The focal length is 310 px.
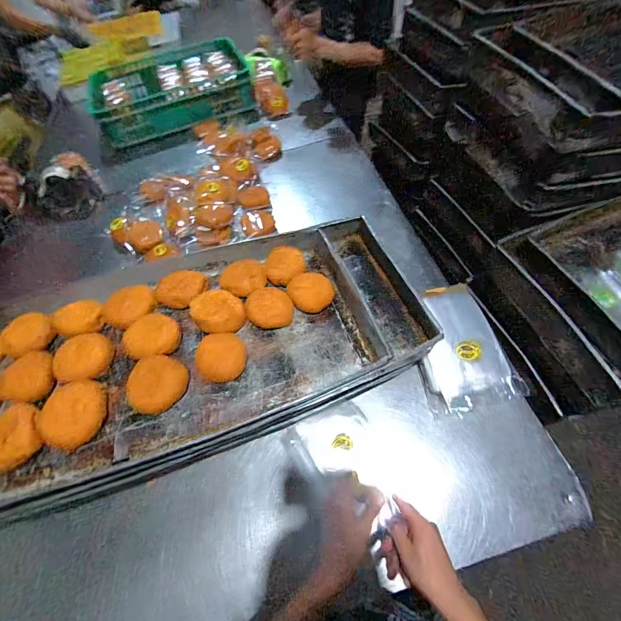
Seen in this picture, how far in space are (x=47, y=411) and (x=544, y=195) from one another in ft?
3.625

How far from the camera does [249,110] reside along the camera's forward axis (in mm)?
1370

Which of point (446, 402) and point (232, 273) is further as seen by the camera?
point (232, 273)

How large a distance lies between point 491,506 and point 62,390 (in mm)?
799

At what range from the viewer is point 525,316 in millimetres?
680

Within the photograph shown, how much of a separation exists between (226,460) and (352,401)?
0.950 ft

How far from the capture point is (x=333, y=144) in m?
1.230

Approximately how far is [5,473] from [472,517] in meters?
0.791

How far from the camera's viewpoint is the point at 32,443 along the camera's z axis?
1.729 feet

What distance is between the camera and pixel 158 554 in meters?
0.577

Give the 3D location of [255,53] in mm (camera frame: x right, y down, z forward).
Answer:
(-260, -1217, 1477)

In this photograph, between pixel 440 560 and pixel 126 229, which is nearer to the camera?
pixel 440 560

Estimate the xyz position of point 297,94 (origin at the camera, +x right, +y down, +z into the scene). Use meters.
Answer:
(-0.063, -1.059, 1.529)

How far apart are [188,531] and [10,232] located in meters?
1.175

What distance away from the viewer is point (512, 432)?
1.981 ft

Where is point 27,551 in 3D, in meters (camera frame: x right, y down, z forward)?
(-0.477, 0.406, 0.525)

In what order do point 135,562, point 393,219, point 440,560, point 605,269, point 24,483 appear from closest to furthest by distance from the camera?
point 440,560
point 24,483
point 135,562
point 605,269
point 393,219

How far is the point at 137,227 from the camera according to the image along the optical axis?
3.228 feet

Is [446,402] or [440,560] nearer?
[440,560]

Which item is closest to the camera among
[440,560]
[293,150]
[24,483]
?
[440,560]

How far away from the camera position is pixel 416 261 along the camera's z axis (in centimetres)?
83.1

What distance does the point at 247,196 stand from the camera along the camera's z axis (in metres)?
1.002

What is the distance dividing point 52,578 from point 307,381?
54.6cm
